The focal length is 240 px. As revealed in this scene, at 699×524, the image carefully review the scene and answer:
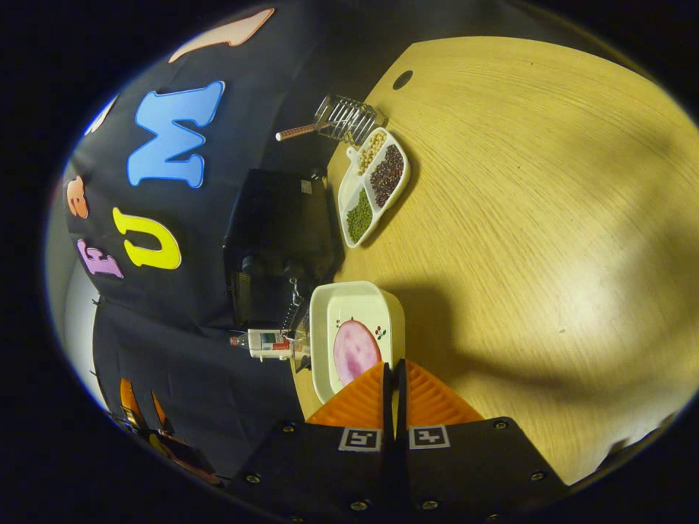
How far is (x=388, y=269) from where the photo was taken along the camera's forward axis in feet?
0.813

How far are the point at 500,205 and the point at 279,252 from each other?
0.283m

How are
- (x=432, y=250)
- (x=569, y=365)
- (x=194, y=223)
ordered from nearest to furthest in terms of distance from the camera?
(x=569, y=365), (x=432, y=250), (x=194, y=223)

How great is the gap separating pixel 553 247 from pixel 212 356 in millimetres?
1300

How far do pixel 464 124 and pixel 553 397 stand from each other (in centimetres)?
24.5

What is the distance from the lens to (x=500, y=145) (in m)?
0.123

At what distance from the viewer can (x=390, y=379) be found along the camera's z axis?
114 millimetres

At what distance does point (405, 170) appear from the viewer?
20.7 centimetres

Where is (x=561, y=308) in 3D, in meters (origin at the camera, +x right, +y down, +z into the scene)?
(0.109, 0.028, 0.082)

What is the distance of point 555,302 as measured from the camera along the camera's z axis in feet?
0.284

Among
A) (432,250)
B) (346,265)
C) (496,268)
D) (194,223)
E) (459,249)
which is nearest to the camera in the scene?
(496,268)

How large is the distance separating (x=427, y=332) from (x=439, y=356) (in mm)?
27

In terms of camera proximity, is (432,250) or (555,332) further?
(432,250)

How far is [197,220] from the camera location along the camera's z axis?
62.4cm

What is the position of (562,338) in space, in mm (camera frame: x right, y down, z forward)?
(109, 46, 78)

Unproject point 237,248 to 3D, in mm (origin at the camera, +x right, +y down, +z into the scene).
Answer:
(-158, -22, 301)

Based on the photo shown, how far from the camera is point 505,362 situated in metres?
0.108

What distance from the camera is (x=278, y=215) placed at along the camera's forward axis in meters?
0.367

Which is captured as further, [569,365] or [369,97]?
[369,97]

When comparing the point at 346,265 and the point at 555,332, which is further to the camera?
the point at 346,265

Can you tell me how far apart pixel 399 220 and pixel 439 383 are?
0.603ft

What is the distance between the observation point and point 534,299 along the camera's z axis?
9.9cm

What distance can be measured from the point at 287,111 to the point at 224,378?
136.4cm
